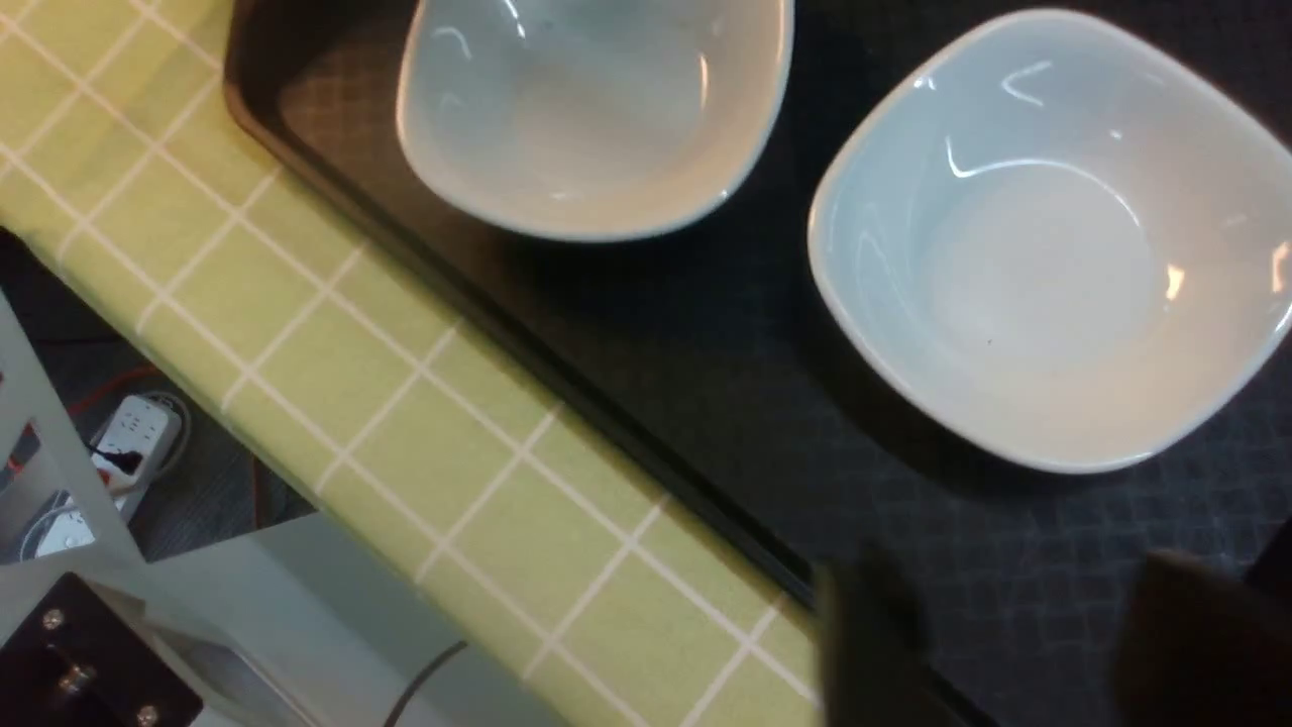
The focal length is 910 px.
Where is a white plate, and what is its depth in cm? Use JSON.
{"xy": [1052, 225], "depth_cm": 28.9}
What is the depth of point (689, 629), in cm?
28.7
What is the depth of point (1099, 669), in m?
0.26
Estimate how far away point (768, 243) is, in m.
0.31
